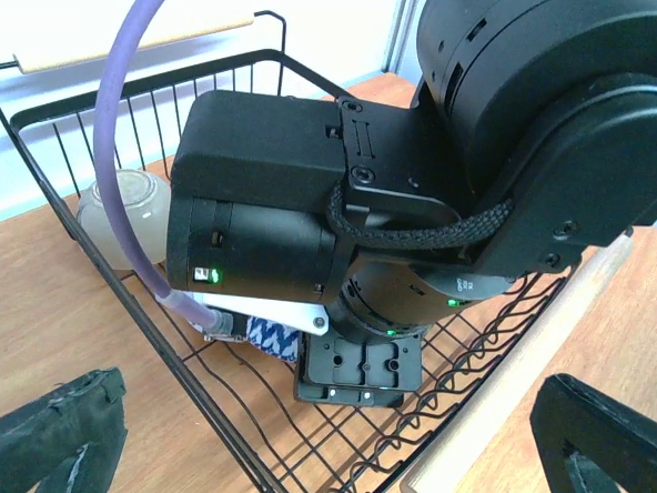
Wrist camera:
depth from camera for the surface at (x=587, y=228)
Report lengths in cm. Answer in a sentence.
The surface at (x=587, y=228) appears at a camera distance of 10.8 centimeters.
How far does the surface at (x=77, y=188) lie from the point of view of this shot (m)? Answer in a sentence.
From the viewpoint of this photo, the surface at (x=77, y=188) is 0.546 meters away.
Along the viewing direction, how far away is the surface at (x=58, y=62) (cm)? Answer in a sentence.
The distance from the camera to the surface at (x=58, y=62) is 38.5 centimeters.
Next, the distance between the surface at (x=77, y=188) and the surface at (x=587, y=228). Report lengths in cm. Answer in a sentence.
The actual distance between the surface at (x=77, y=188) and the surface at (x=587, y=228) is close to 58.7 centimeters.
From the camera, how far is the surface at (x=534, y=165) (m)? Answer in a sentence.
The camera sees the surface at (x=534, y=165) at a depth of 0.099 meters.
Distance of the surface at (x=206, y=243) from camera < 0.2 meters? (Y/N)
Y
